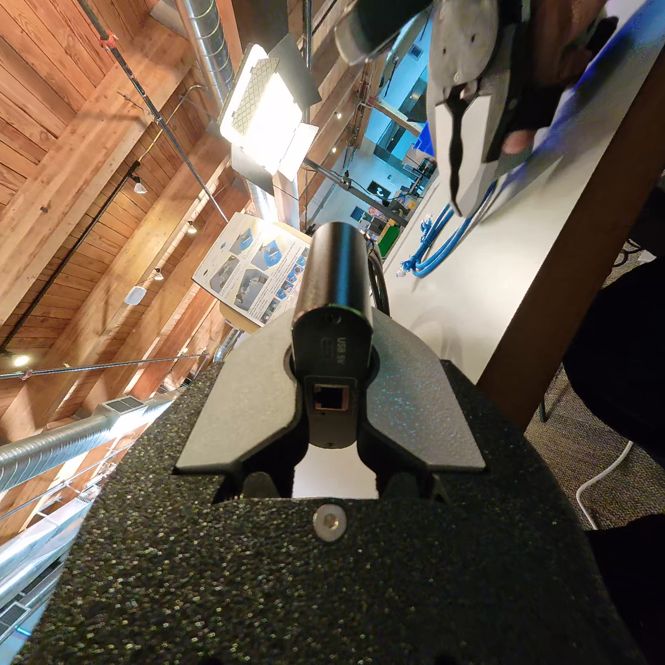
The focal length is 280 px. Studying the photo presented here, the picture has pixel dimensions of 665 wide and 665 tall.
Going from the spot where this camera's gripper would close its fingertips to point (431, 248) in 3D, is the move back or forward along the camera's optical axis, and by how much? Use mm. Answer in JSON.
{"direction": "forward", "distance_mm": 240}

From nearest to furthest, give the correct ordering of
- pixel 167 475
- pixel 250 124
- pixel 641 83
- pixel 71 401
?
pixel 167 475 → pixel 641 83 → pixel 250 124 → pixel 71 401

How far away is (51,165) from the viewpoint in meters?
2.18

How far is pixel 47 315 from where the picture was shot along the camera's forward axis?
300.0 cm

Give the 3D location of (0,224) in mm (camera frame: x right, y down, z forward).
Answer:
(-2530, -820, 2128)

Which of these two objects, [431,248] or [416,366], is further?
[431,248]

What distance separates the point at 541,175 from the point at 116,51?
2.69 m

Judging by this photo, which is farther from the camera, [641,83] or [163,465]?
[641,83]

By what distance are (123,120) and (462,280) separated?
318.8 cm

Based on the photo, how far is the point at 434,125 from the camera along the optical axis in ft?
0.82

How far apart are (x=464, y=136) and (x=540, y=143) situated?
0.07 meters

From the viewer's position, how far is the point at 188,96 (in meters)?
3.03

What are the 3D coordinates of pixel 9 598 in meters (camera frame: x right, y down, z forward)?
(-4.955, 4.079, 4.276)

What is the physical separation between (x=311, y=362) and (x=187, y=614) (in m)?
0.06

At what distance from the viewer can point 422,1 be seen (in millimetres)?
163

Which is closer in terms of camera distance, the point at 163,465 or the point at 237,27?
the point at 163,465

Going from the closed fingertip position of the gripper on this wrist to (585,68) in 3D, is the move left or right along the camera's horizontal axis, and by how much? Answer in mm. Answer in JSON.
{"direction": "right", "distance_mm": 179}

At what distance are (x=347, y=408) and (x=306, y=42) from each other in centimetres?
541.3

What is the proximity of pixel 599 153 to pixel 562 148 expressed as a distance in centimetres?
5.7

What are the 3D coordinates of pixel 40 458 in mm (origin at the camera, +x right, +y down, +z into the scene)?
(-2943, 1273, 2814)

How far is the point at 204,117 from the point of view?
3389 mm

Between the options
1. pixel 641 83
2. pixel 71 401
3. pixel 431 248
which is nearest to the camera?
pixel 641 83

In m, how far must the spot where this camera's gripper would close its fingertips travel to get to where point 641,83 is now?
0.20

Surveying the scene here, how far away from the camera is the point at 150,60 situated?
229.3 centimetres

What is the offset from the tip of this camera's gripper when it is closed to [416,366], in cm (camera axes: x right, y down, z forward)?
(2.8, 2.1, -5.3)

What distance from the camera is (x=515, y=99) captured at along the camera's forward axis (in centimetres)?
18.2

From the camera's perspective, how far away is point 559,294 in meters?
0.13
